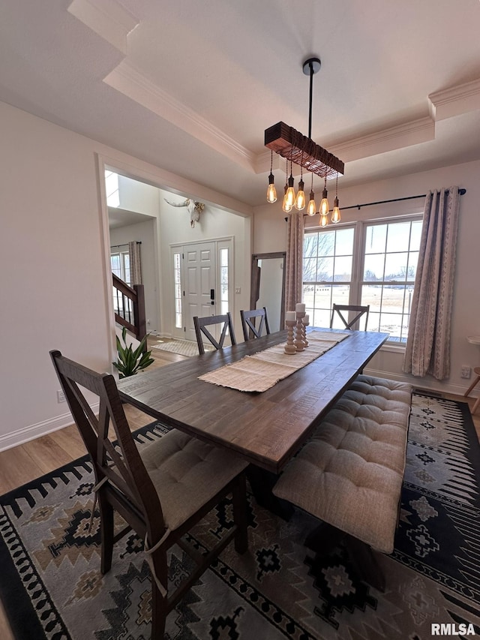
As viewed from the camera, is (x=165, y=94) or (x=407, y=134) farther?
(x=407, y=134)

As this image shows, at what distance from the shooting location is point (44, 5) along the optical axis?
1241 millimetres

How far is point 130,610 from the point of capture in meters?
1.01

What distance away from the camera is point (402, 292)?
3.35m

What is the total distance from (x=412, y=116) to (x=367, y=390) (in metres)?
2.46

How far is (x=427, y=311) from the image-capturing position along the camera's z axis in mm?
3043

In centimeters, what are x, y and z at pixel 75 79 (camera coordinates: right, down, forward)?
(-105, -153, 168)

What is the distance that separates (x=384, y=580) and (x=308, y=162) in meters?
2.30

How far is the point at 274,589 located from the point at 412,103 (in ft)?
11.1

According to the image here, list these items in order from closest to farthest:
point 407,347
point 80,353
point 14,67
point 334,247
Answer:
point 14,67, point 80,353, point 407,347, point 334,247

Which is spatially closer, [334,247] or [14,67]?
[14,67]

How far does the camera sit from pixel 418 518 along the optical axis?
4.67 ft

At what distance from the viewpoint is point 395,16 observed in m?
1.47

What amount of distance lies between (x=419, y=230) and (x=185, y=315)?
14.2 ft

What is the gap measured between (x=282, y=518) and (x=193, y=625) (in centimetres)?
60

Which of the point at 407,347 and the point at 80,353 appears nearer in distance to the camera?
the point at 80,353

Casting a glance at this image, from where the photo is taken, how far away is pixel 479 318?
2834 mm

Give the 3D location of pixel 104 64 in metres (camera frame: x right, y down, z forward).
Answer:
(-0.81, -1.52, 1.57)

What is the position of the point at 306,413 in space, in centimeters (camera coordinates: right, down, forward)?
(27, 38, 106)

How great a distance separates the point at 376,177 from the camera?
3221mm

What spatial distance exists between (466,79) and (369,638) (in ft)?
10.7

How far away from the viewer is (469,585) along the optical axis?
3.62ft

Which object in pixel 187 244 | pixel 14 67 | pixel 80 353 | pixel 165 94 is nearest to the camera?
pixel 14 67
